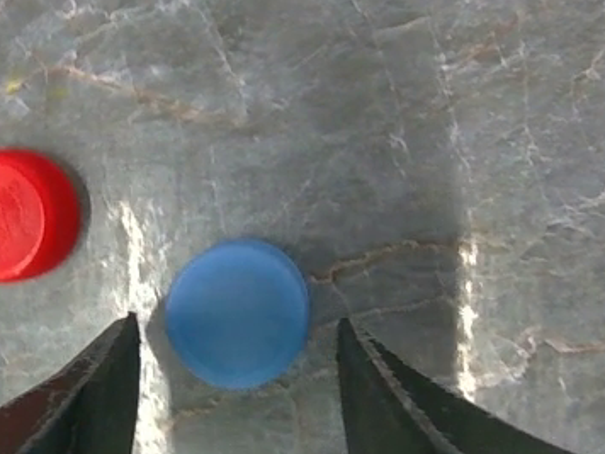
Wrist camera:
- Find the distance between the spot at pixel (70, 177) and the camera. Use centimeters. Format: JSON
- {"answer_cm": 15.7}
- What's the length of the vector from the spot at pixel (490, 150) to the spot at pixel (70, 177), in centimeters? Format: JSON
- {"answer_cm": 9.7}
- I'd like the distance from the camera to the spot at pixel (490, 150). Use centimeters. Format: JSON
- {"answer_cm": 14.9}
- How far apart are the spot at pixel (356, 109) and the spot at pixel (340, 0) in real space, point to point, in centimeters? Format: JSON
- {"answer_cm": 2.4}
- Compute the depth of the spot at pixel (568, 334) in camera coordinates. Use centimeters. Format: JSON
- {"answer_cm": 14.9}
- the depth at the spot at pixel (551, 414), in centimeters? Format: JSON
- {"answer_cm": 15.0}
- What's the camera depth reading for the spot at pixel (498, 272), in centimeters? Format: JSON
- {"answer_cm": 15.0}
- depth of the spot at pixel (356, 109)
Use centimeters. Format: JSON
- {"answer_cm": 15.1}
